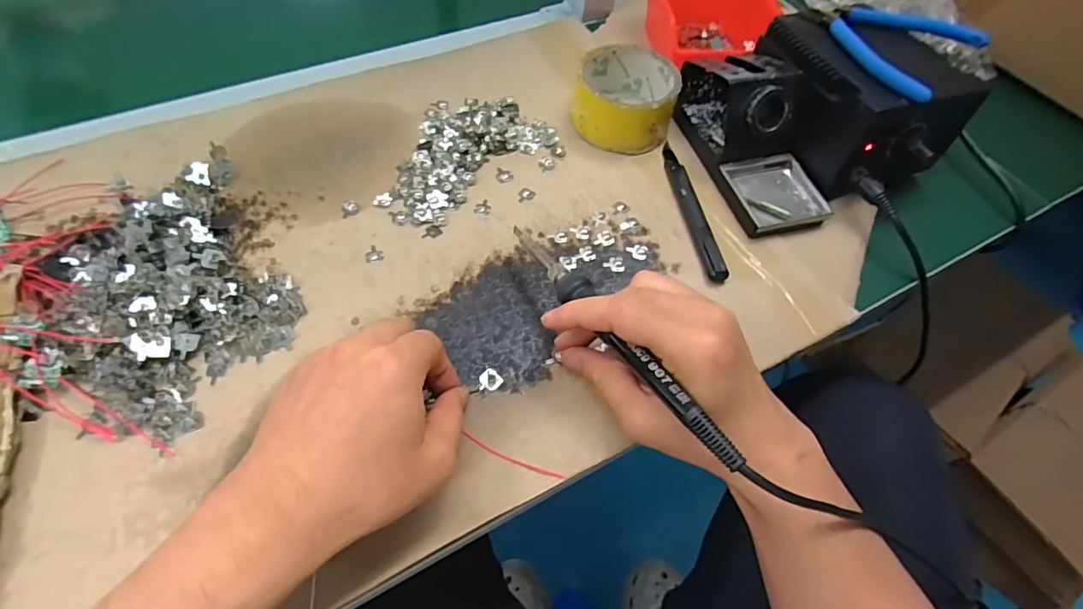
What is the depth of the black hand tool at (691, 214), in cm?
41.9
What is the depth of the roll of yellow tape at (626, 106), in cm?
45.4
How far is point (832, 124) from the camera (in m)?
0.383
